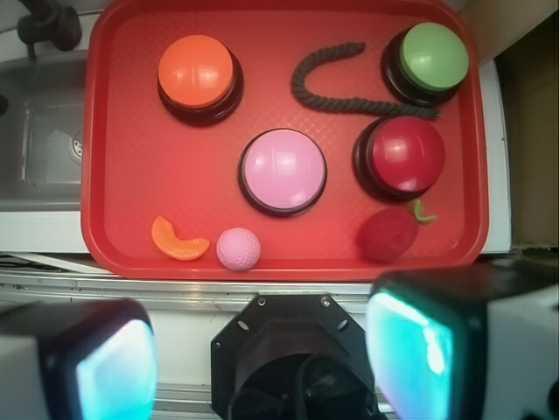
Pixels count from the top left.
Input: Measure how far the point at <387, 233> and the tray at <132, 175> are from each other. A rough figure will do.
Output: approximately 0.25m
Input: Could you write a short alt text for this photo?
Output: Round push buttons, a dark rope, a ball and toy food pieces lie on a red tray, seen from above by a gripper camera.
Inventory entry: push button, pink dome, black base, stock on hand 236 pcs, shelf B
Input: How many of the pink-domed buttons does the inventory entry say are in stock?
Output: 236 pcs
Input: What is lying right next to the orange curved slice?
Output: A pink dimpled ball is next to the orange curved slice.
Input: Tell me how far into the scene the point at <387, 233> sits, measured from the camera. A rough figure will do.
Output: approximately 0.25m
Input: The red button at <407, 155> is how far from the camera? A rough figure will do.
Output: approximately 0.26m
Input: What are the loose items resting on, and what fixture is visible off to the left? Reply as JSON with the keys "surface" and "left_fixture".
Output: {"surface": "red tray", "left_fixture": "sink"}
